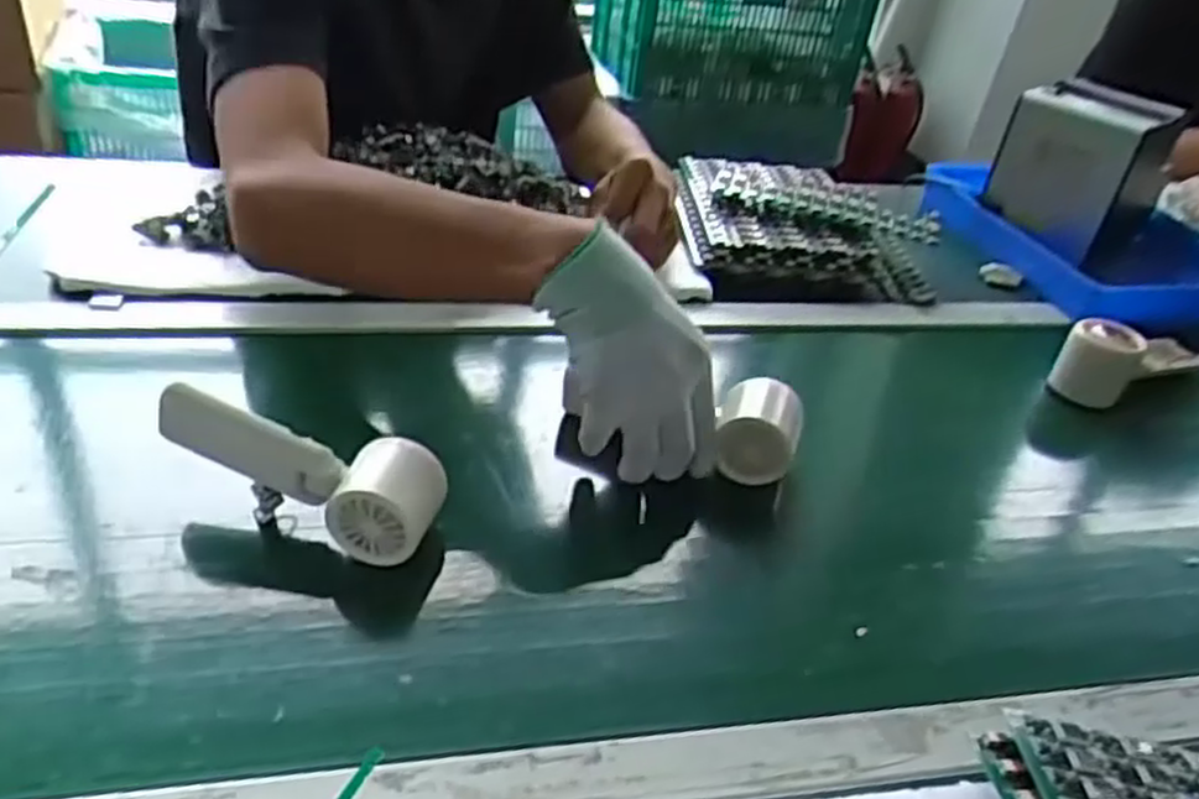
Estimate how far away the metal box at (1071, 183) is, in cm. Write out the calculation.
Edges: (1133, 95), (1067, 260)
Actual size ≈ 18.7 cm
Size in pixels = √((1133 - 1067)² + (260 - 95)²) = 178 px
Focal length ≈ 950 px
Depth = focal length × actual size / size in pixels = 950 × 18.7 / 178 = 99.8 cm
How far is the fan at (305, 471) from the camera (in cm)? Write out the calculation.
Edges: (158, 428), (445, 499)
Actual size ≈ 17.3 cm
Size in pixels = √((445 - 158)² + (499 - 428)²) = 296 px
Depth = focal length × actual size / size in pixels = 950 × 17.3 / 296 = 55.5 cm
